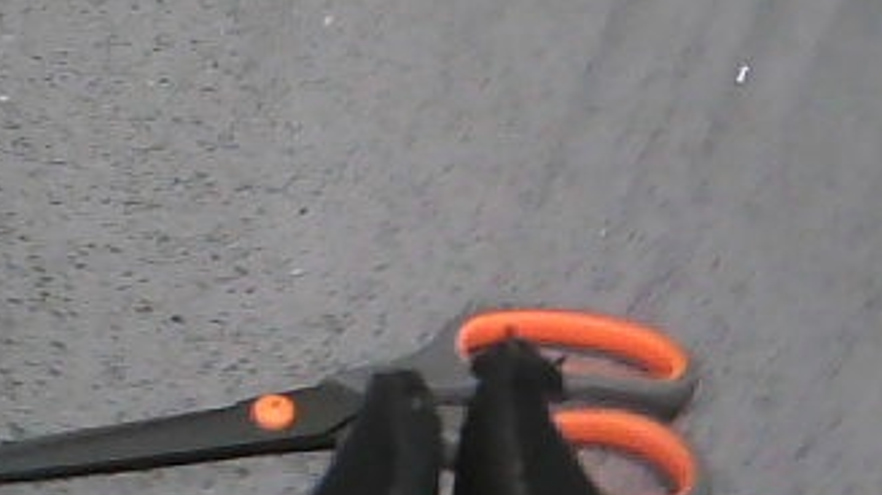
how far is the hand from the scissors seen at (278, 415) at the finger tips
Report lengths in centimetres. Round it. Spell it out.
Twenty-one centimetres.
